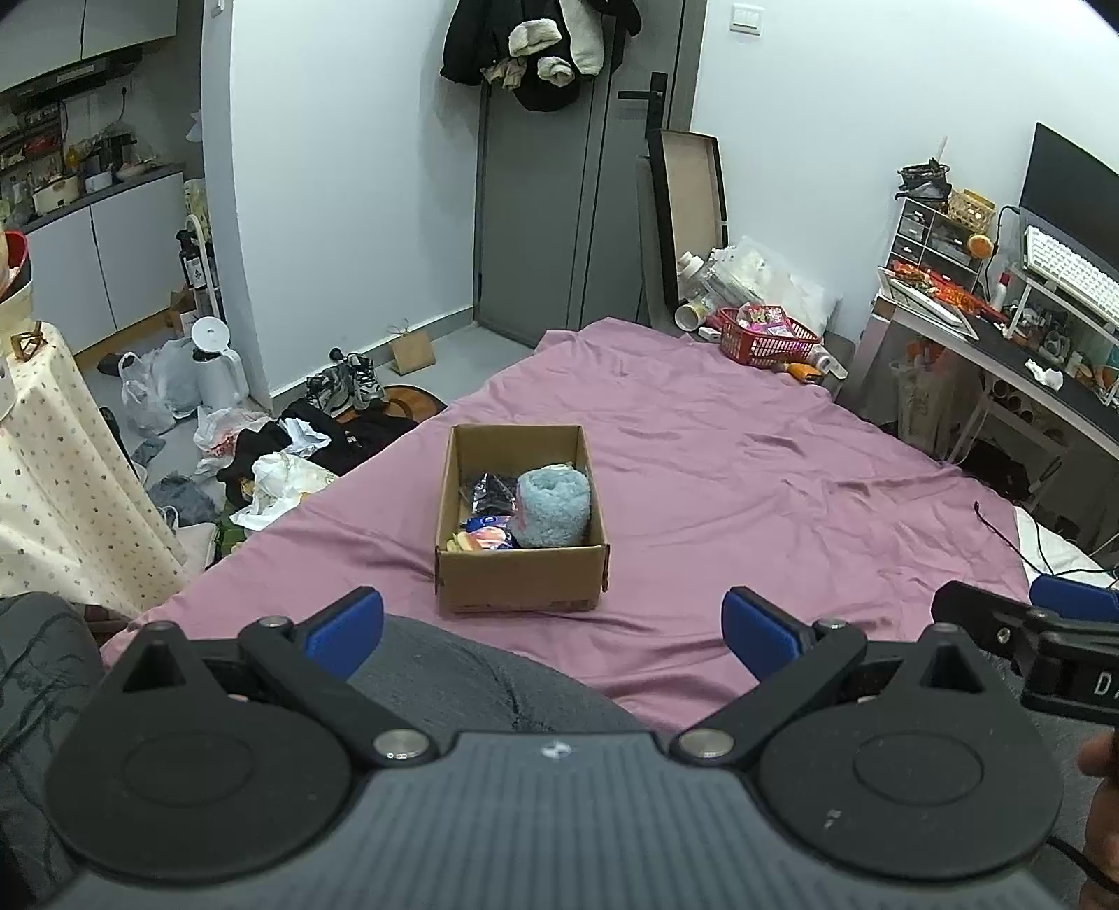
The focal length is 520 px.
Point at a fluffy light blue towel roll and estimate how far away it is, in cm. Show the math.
Position in the image: (553, 497)
Endpoints: (516, 506), (590, 506)
Apparent size = 590 - 516 = 74 px
Real size ~ 7.3 cm
Distance = focal length * real size / apparent size = 520 * 7.3 / 74 = 51.3 cm
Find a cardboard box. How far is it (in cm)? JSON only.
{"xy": [565, 579], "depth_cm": 48.4}
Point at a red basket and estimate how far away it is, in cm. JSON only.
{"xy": [752, 348], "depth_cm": 95.9}
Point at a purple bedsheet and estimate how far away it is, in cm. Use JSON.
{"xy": [728, 472], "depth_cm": 69.7}
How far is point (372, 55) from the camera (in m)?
1.09
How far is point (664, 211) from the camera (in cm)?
102.7
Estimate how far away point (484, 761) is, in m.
0.06
